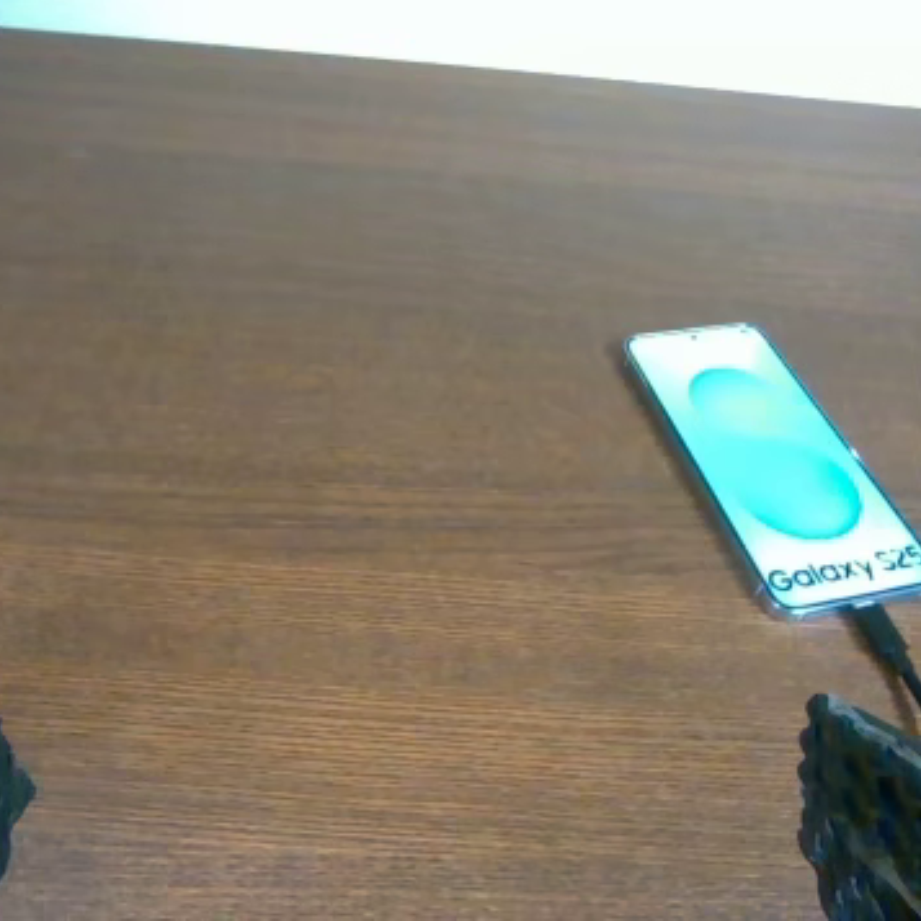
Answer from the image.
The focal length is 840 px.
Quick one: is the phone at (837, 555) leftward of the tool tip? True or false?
false

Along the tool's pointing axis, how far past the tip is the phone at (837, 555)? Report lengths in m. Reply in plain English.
Measured along the approach axis, the fingertips are short of the phone at (837, 555) by 0.190 metres.

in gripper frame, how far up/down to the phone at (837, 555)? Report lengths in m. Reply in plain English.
The gripper's vertical error to the phone at (837, 555), expressed in its own frame, is 0.095 metres down.

